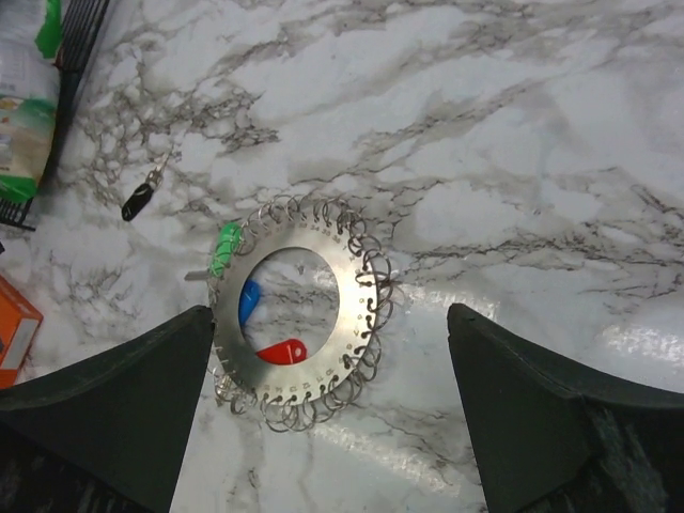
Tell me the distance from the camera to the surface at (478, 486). 0.225 meters.
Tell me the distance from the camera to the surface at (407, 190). 0.286 meters.
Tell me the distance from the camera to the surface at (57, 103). 0.520 meters.
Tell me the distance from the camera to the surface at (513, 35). 0.274 meters.
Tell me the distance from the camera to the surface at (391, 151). 0.300 meters.
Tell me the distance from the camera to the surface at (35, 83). 0.488 meters.
